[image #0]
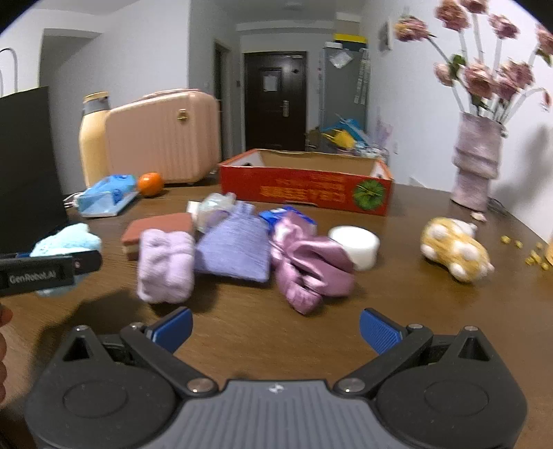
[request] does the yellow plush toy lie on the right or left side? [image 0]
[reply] right
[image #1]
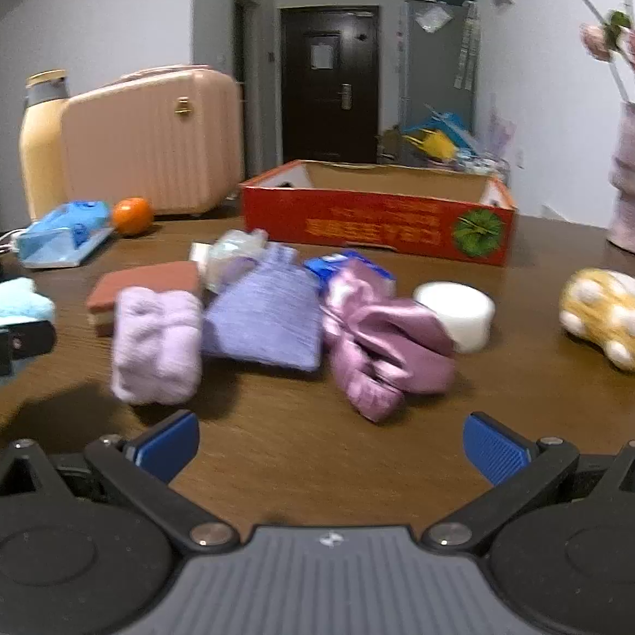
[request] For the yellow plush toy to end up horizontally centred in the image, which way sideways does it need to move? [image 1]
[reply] left
